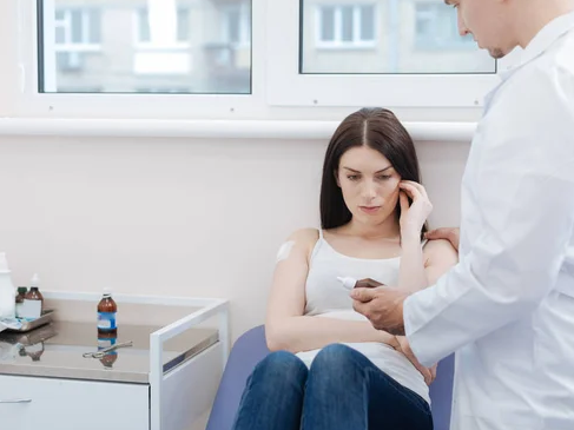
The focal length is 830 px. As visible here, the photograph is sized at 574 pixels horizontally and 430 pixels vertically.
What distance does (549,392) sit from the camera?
134 centimetres

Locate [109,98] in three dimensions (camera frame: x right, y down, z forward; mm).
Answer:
(-558, -366, 2613)

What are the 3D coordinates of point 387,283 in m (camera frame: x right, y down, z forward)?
(0.25, 0.17, 2.08)

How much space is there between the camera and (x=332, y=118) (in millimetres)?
2462

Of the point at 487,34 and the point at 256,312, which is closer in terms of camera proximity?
the point at 487,34

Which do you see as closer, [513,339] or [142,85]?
[513,339]

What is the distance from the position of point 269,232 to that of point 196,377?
48cm

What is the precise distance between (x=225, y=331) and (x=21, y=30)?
1162 mm

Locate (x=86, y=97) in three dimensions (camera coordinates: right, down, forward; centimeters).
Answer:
(-63, -37, 263)

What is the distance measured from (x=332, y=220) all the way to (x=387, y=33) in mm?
636

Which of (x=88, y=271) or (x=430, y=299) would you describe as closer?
(x=430, y=299)

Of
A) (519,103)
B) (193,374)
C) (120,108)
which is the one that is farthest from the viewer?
(120,108)

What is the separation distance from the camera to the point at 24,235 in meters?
2.64

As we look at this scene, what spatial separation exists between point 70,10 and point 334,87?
948mm

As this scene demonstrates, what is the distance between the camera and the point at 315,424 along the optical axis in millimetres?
1594

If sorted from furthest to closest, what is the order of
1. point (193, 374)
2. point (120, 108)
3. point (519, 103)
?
point (120, 108) → point (193, 374) → point (519, 103)

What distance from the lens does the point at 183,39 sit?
270 cm

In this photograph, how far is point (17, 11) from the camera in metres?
2.64

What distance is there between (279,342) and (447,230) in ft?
1.79

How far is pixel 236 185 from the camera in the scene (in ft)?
8.08

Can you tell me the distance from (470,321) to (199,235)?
1283 millimetres

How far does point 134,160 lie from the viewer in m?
2.53

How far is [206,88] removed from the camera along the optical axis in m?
2.66
